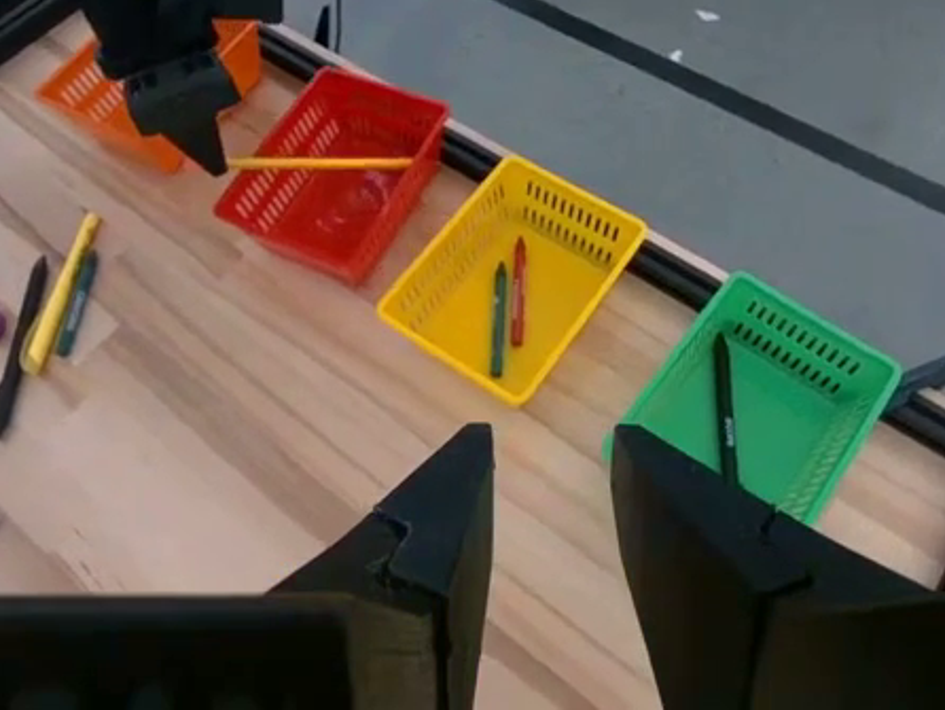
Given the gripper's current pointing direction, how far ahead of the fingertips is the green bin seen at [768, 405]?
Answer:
The green bin seen at [768, 405]: 30.9 cm.
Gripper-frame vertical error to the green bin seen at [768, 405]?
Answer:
It's 14.7 cm down in the gripper's frame.
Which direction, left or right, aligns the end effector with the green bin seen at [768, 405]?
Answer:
For the green bin seen at [768, 405], it's right.
